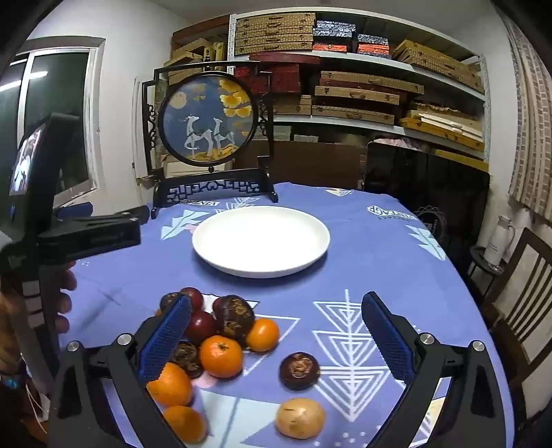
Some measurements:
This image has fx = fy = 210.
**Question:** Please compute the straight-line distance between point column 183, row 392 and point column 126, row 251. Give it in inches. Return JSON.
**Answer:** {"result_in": 14.6}

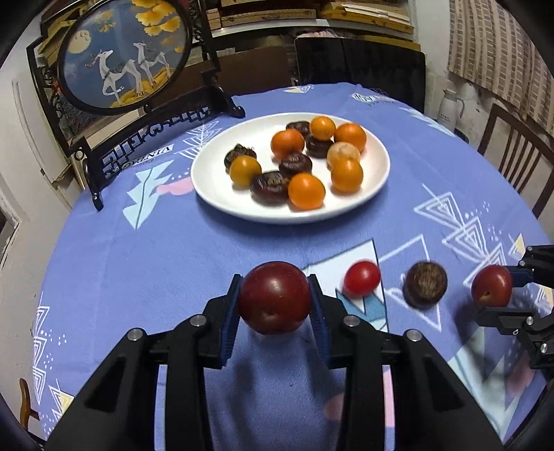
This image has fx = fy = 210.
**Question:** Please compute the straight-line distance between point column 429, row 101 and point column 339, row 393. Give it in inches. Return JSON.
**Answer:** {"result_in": 67.4}

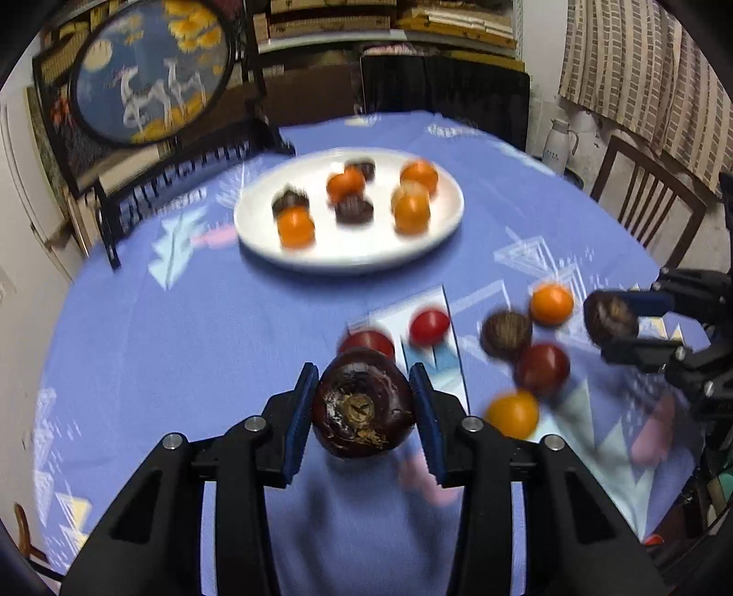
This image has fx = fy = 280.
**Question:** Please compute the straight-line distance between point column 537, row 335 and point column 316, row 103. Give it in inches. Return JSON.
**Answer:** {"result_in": 48.4}

